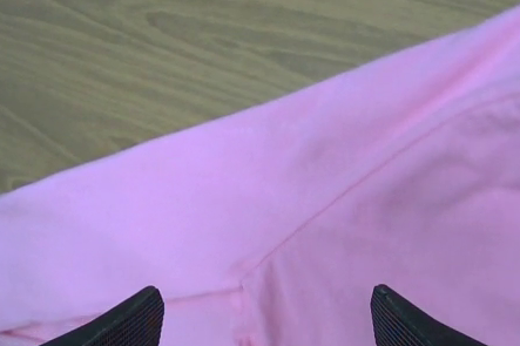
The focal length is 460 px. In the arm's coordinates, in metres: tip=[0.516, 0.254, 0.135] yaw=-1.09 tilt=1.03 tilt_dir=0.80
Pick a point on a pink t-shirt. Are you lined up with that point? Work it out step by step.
Pink t-shirt: pixel (471, 173)
Going straight down, the gripper lands at: (370, 284)
Offset right in the picture ≈ 0.054 m
Offset up in the picture ≈ 0.056 m
Picture right, in the arm's axes = (cos(yaw), sin(yaw)) = (cos(-1.09), sin(-1.09)) = (0.462, -0.887)
Picture up, in the arm's axes = (-sin(yaw), cos(yaw)) = (0.887, 0.462)
Move = offset right × picture right + offset up × picture up = 0.054 × (0.462, -0.887) + 0.056 × (0.887, 0.462) = (0.075, -0.022) m
Goal = tip + move = (0.516, 0.254) + (0.075, -0.022) = (0.591, 0.232) m
Length of the move = √(0.075² + (-0.022)²) = 0.078 m
Lined up (within 0.02 m)? 0.078 ≥ 0.02, so no
